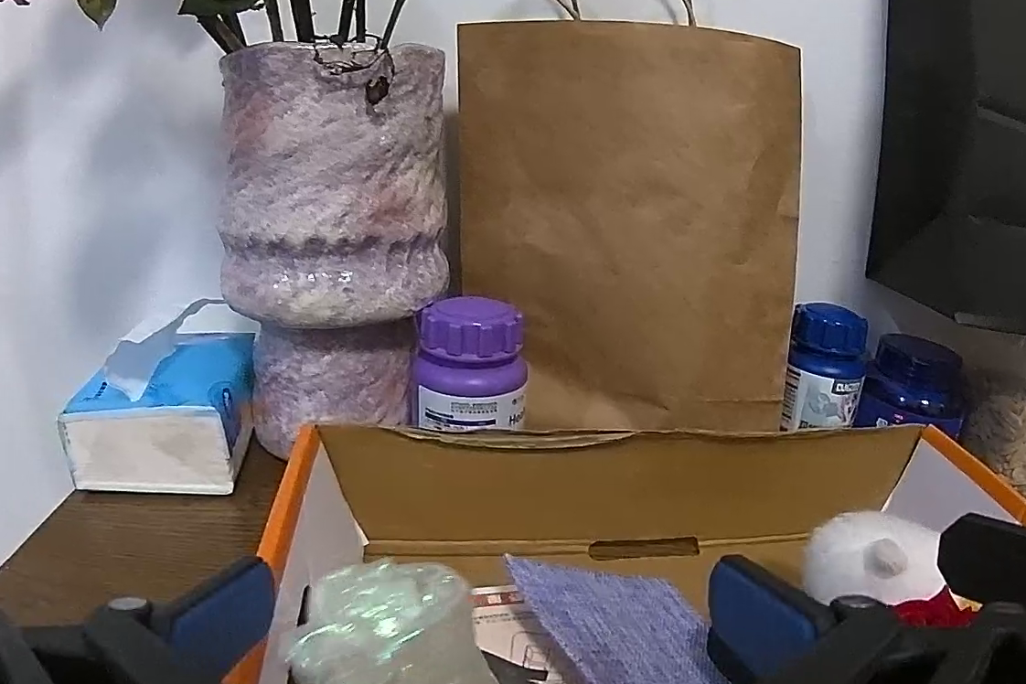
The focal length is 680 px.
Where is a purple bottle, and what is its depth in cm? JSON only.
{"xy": [469, 383], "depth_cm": 34.7}
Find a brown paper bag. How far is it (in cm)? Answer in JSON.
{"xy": [632, 161], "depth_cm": 35.0}
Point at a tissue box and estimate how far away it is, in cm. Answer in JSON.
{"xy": [179, 437], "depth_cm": 34.0}
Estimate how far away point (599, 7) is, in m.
0.38
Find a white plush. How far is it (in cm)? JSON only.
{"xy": [871, 552], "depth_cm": 21.3}
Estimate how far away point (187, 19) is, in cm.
39.3
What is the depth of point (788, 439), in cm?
31.4
